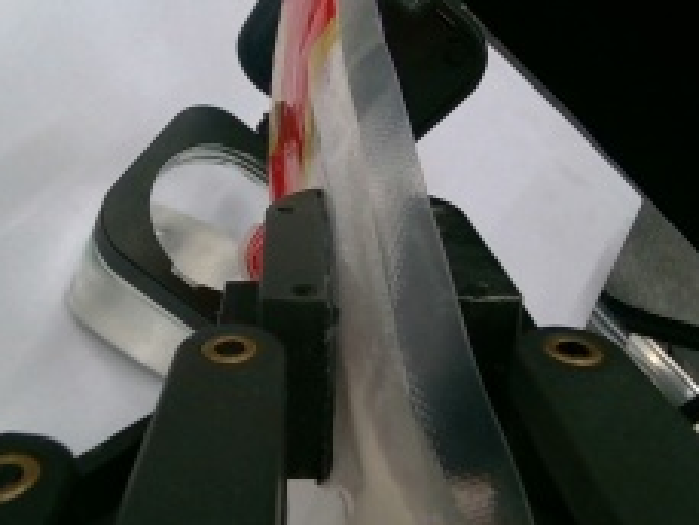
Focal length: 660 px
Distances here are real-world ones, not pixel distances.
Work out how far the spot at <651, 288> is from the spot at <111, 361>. 1496 mm
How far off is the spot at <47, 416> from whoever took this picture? 250 mm
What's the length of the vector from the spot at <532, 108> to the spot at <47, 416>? 372 mm
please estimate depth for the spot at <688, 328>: 1388 mm
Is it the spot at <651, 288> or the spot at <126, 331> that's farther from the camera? the spot at <651, 288>
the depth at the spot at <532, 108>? 473 mm
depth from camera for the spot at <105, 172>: 298 mm
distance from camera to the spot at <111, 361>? 270 mm
